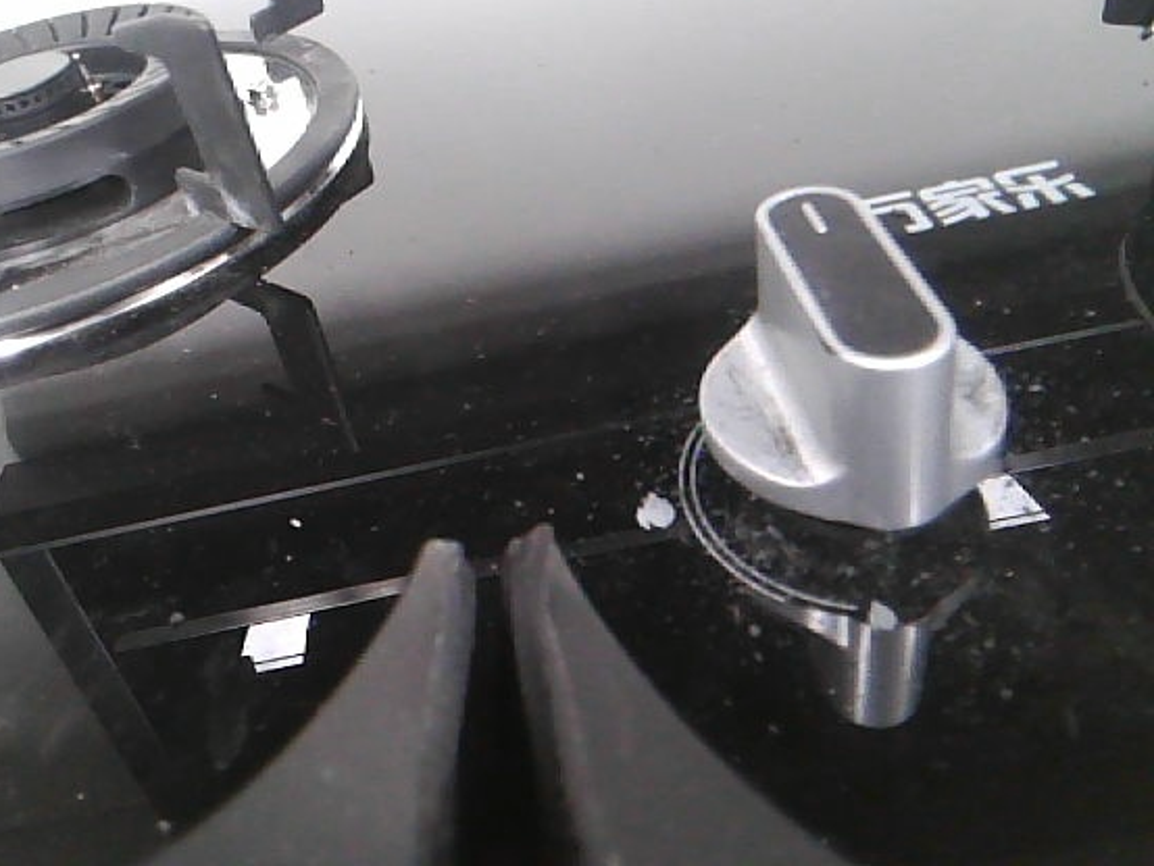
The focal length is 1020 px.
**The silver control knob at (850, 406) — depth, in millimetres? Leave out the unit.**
130

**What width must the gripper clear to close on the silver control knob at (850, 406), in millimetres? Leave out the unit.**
39

